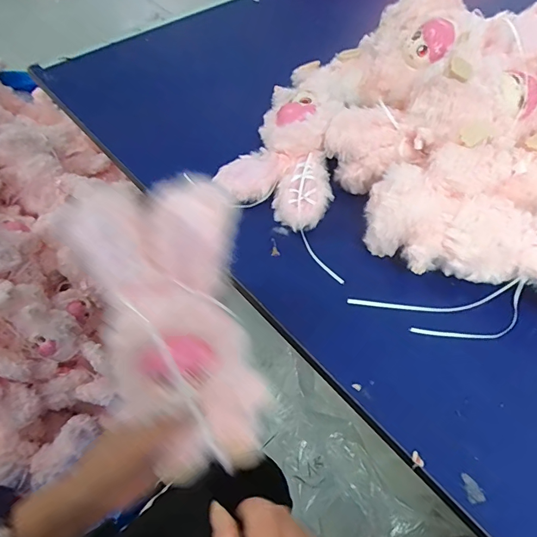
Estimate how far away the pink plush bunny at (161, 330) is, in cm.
32.2
